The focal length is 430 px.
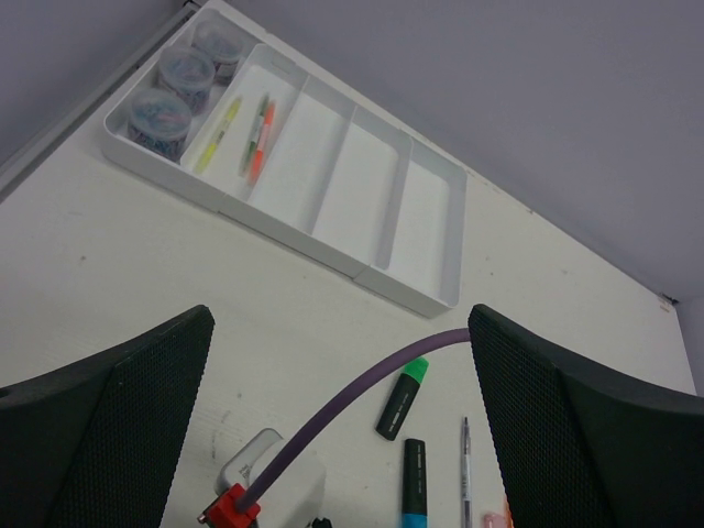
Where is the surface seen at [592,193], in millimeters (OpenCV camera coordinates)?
(439, -140, 801)

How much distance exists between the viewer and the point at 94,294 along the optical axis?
383mm

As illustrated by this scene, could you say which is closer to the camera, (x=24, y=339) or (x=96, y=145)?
(x=24, y=339)

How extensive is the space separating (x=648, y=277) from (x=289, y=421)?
0.888m

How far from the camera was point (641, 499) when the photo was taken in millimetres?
64

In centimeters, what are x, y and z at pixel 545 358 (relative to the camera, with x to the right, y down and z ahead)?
(4.1, 2.0, 9.4)

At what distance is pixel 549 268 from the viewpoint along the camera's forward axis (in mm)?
763

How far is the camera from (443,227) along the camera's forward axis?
66.1 cm

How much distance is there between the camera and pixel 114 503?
93 millimetres

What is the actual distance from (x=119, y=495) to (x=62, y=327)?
333mm

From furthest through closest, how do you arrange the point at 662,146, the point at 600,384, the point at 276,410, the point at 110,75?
1. the point at 662,146
2. the point at 110,75
3. the point at 276,410
4. the point at 600,384

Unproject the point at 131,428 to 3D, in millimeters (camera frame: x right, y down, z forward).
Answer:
(-53, 37, 98)

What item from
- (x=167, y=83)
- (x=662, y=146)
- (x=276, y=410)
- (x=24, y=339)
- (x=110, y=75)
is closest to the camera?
(x=24, y=339)

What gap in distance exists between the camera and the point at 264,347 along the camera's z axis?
1.448ft

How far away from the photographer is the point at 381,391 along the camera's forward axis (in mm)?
486

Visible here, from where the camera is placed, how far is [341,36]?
675 millimetres

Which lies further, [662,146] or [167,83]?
[662,146]

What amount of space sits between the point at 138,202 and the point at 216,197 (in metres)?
0.078

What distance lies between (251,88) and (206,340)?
1.728 ft

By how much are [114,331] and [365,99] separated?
532mm

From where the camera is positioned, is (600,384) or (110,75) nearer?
(600,384)

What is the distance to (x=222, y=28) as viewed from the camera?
0.550m

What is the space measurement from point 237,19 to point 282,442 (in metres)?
0.642
